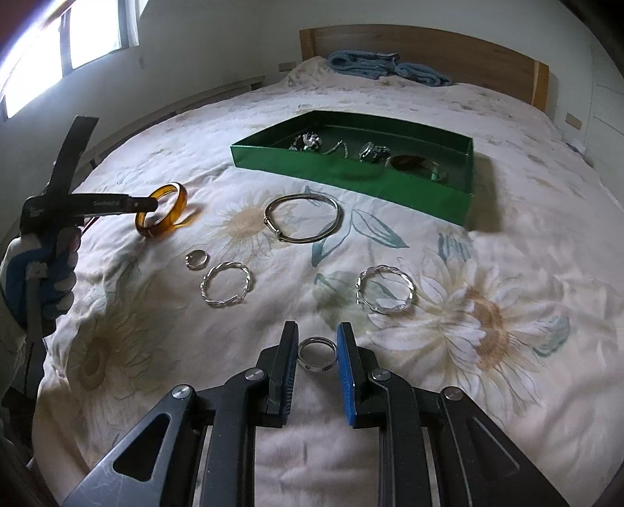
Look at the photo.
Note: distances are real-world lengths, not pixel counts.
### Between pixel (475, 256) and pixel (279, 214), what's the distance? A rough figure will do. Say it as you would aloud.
One hundred seventy-five millimetres.

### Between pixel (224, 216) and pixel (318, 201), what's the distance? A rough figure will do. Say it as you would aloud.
Ninety-four millimetres.

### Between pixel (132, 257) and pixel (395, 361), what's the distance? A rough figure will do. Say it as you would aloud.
Two hundred sixty-three millimetres.

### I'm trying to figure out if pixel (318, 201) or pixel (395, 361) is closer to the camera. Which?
Pixel (395, 361).

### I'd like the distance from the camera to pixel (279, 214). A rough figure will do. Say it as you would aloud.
Two hundred seventeen millimetres.

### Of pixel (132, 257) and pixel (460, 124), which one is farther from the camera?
Pixel (460, 124).

